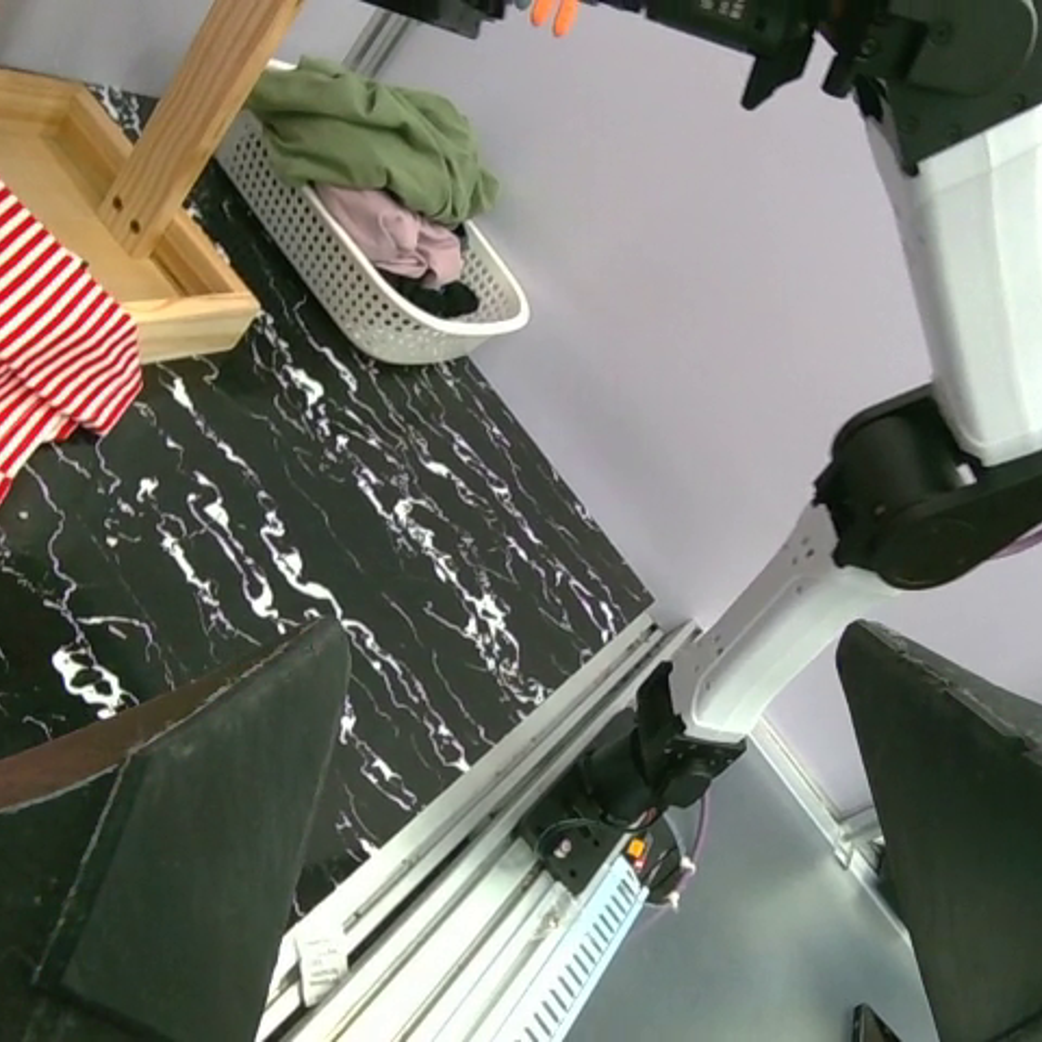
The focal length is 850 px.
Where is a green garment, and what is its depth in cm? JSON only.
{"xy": [350, 131], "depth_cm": 73.2}
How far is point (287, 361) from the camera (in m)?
0.744
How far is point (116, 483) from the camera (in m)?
0.553
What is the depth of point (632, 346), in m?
0.921
